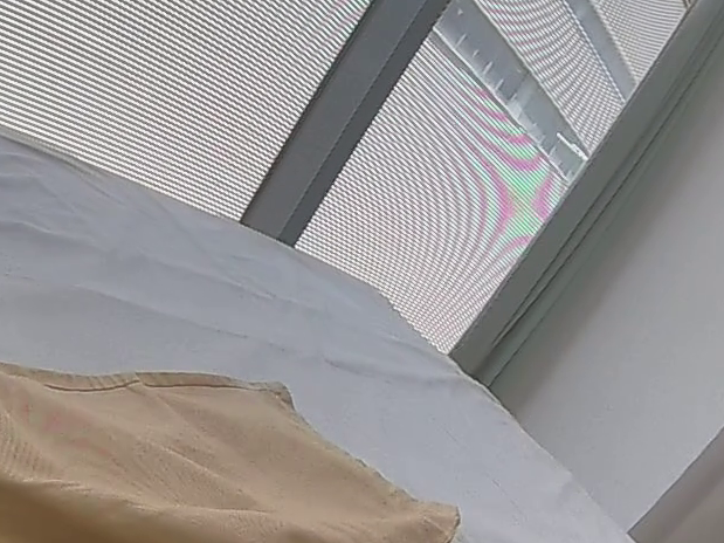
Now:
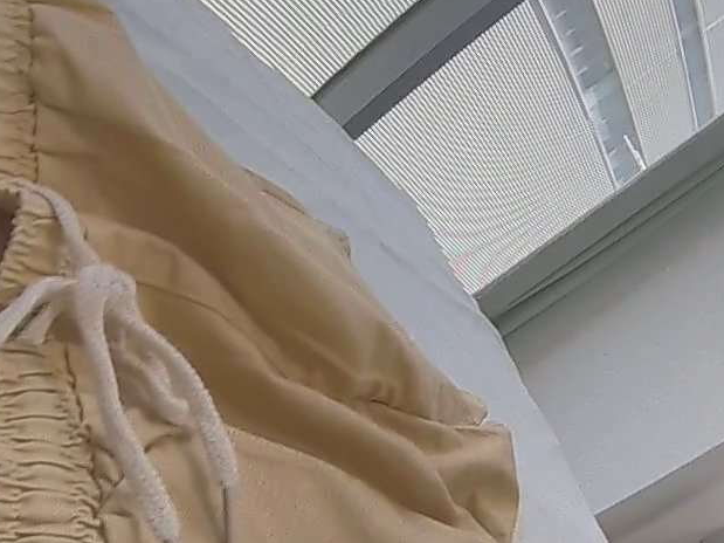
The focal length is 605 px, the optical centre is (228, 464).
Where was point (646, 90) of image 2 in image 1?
[563, 82]
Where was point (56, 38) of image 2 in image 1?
out of view
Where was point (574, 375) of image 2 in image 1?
[581, 385]
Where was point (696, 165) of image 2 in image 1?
[636, 144]
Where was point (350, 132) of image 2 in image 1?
[290, 236]
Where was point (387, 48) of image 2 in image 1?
[306, 138]
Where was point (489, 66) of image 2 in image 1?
[407, 122]
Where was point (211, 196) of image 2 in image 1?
[86, 506]
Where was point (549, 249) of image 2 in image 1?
[521, 272]
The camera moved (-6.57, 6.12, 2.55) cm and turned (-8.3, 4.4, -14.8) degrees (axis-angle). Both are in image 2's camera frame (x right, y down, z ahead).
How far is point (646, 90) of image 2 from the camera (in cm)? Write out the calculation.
Match in image 1: (563, 82)
Lens distortion: too large to triangulate
Estimated depth ≈ 143.1 cm
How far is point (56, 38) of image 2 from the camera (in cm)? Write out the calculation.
Match in image 1: out of view, so can't triangulate
Estimated depth ≈ 16.6 cm
